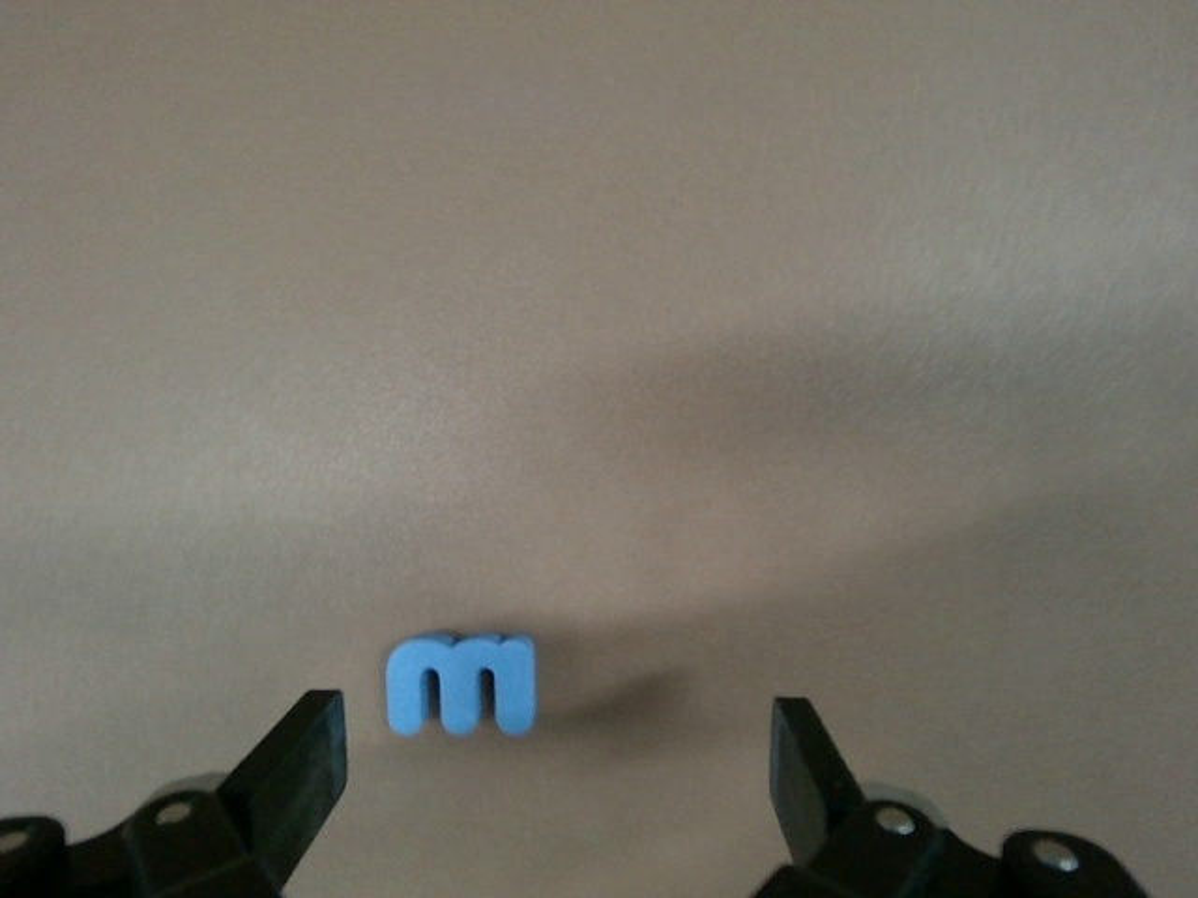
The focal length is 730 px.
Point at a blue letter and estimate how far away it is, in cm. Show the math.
Pixel: (459, 663)
Edges: (386, 684), (534, 684)
Apparent size = 534 − 386 = 148 px
Physical size ≈ 3.7 cm
Distance = focal length × physical size ÷ apparent size = 730 × 3.7 ÷ 148 = 18.2 cm
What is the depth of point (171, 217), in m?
0.188
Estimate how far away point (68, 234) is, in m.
0.189
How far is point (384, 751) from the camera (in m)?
0.192
